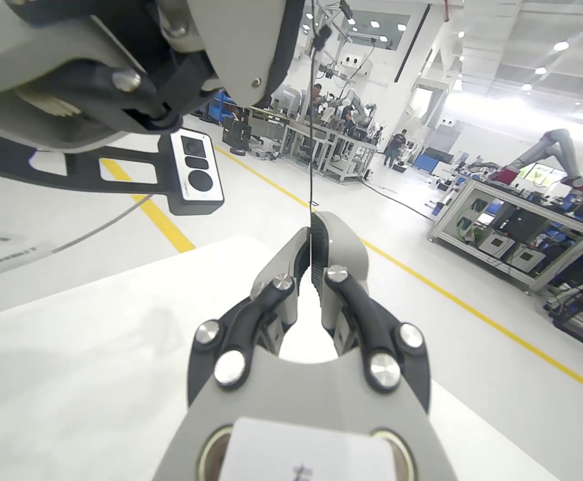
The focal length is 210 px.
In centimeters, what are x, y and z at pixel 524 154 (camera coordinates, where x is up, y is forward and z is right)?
(87.7, 252.6, 268.3)

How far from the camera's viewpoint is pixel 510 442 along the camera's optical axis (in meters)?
0.306

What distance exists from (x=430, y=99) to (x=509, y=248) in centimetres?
636.4

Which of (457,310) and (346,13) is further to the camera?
(346,13)

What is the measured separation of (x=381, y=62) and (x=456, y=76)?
239.0 cm

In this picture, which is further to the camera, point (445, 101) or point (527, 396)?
point (445, 101)

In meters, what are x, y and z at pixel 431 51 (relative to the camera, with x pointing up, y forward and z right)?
(5.381, 6.289, 3.774)

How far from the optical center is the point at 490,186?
239.3cm

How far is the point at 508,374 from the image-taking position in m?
1.270

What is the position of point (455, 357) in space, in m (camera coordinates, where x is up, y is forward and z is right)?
(-0.816, 1.255, 0.902)

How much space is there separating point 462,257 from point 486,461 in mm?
2976

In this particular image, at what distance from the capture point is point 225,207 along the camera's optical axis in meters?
1.892

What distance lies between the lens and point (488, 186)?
2385mm

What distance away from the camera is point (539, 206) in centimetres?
220.9

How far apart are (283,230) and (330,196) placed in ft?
4.576

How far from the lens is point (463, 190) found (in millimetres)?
2557

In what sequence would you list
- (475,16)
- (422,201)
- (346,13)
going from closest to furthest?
1. (346,13)
2. (422,201)
3. (475,16)

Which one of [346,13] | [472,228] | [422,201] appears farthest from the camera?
[422,201]

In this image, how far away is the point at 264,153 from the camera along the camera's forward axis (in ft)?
12.540

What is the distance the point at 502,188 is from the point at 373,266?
1952mm

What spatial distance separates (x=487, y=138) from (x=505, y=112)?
2.768 feet

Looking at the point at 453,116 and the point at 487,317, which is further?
the point at 453,116

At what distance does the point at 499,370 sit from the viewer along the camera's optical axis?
127.6cm
